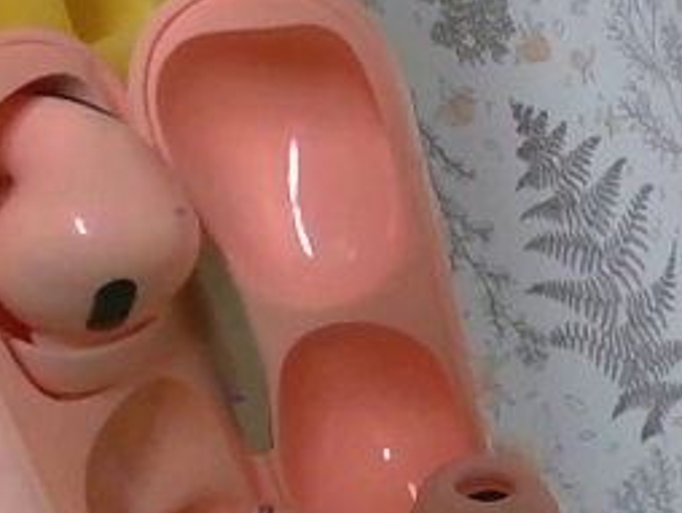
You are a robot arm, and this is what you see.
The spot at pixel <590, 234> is 0.0 in above the table.
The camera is 12.3 in above the table.
